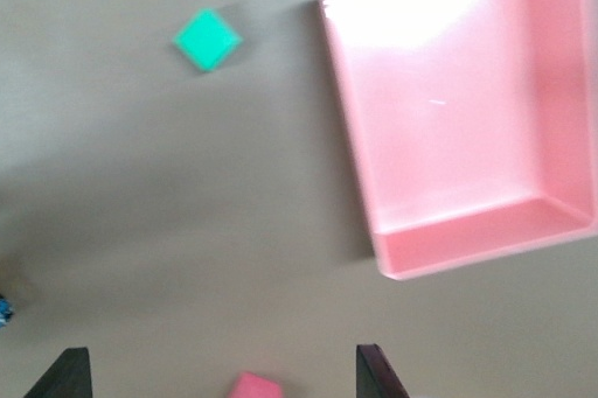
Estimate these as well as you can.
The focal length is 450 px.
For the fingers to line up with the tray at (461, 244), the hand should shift 26 cm to the right.
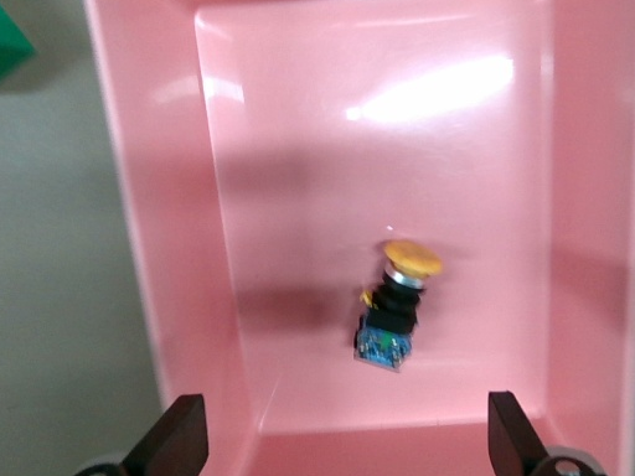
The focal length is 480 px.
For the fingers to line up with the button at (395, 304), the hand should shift 2 cm to the right.
